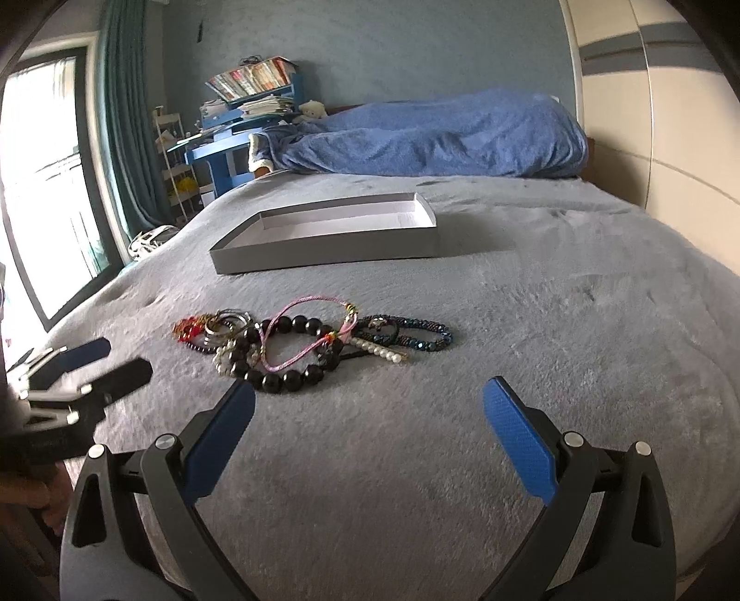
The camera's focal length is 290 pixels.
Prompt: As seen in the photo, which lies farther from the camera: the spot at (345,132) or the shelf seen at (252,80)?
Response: The shelf seen at (252,80) is further away.

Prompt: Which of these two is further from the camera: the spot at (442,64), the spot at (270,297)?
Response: Farther: the spot at (442,64)

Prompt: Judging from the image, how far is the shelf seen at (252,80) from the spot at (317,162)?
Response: Roughly 42.2 inches.

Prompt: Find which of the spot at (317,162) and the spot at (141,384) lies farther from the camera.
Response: My answer is the spot at (317,162).

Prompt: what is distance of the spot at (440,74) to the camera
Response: 51.5 inches from the camera.

